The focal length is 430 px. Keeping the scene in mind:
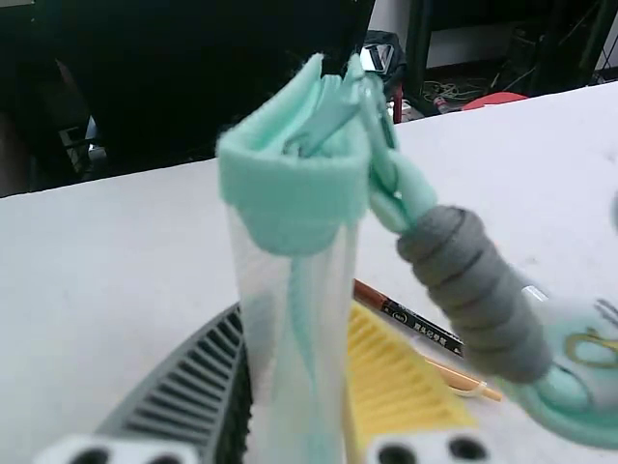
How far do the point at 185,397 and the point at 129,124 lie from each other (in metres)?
0.618

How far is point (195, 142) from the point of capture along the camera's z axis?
673 mm

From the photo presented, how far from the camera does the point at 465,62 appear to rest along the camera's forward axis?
83.79 inches

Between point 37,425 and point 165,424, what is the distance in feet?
0.788

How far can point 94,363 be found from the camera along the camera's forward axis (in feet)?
0.946

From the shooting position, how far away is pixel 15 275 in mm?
366

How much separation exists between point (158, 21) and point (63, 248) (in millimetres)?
295

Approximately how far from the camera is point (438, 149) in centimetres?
47.5

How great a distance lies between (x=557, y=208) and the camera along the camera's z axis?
1.283 ft

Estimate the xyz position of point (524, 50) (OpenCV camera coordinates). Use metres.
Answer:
(0.959, -0.803, 1.947)

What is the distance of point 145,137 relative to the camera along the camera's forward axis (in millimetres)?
650

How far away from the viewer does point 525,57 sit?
1.948 meters

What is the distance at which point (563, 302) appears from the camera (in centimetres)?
31.0

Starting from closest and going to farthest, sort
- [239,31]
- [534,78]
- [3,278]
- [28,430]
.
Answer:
[28,430]
[3,278]
[239,31]
[534,78]

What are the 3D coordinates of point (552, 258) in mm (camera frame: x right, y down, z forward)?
(191, 21, 343)

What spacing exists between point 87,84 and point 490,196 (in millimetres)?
513

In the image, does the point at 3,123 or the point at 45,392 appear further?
the point at 3,123

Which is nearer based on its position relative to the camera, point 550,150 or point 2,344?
point 2,344

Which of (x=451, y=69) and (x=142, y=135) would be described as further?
(x=451, y=69)

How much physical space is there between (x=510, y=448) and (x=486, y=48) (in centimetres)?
224.6

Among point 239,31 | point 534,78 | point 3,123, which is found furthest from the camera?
point 534,78

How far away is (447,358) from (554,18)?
1985mm

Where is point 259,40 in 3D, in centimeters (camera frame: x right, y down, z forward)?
(-6.5, -24.8, 56.8)
